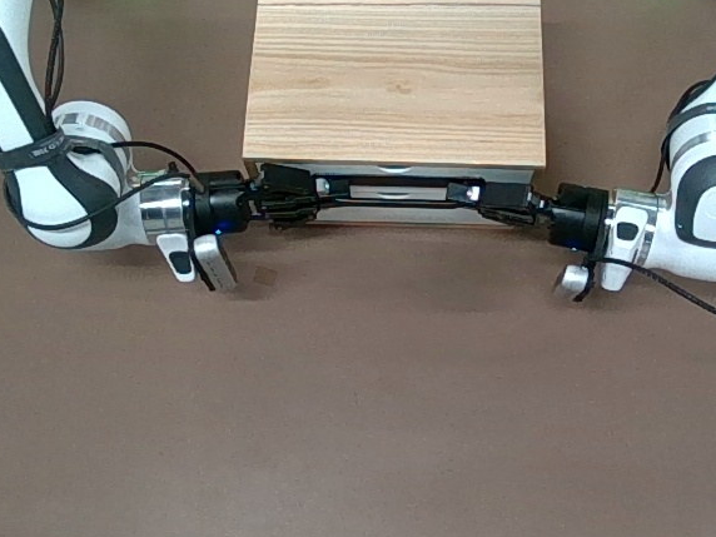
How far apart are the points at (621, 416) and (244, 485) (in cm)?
48.6
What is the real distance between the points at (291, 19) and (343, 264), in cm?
33.1
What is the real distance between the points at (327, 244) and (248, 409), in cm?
24.7
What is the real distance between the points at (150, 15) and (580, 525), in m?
0.951
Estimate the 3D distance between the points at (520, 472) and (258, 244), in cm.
46.1
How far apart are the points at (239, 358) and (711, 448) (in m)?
0.616
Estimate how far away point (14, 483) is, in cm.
102.2
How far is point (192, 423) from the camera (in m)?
1.047
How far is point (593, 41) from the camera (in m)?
1.232
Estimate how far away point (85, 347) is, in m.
1.082
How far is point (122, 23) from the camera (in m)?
1.239
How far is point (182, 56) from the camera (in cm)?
122.5
